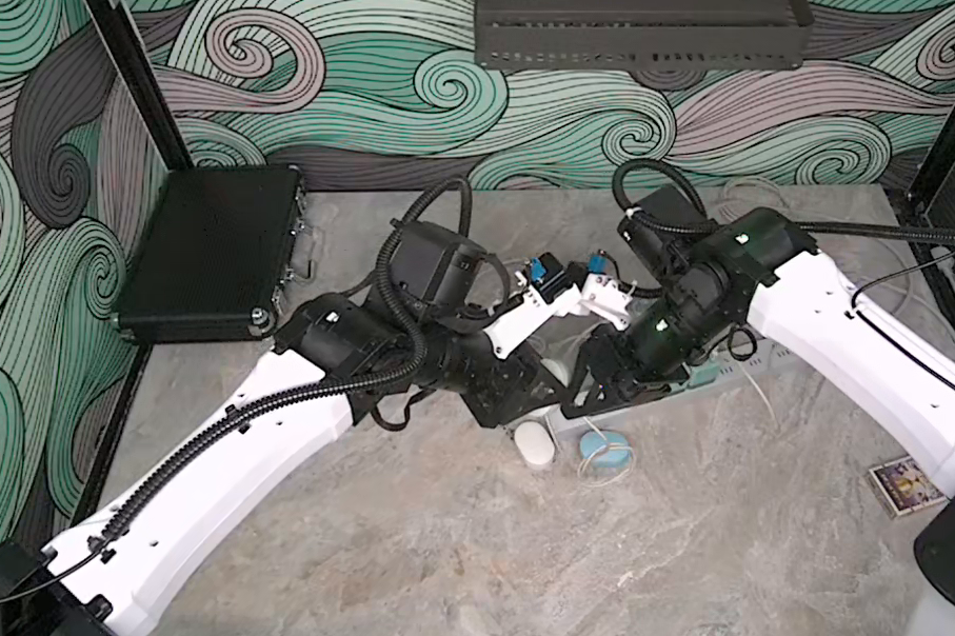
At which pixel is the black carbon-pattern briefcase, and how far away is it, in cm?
(214, 251), 109.0 cm
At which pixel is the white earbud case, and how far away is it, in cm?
(534, 443), 93.4 cm
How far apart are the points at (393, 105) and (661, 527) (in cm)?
70.5
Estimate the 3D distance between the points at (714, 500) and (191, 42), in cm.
92.2
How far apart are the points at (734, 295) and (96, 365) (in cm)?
84.6
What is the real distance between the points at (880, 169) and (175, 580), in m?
1.167
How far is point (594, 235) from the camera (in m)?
1.186
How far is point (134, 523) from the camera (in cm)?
42.8
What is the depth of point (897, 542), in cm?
87.7
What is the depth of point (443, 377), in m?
0.614
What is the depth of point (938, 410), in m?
0.479
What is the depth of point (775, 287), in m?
0.546
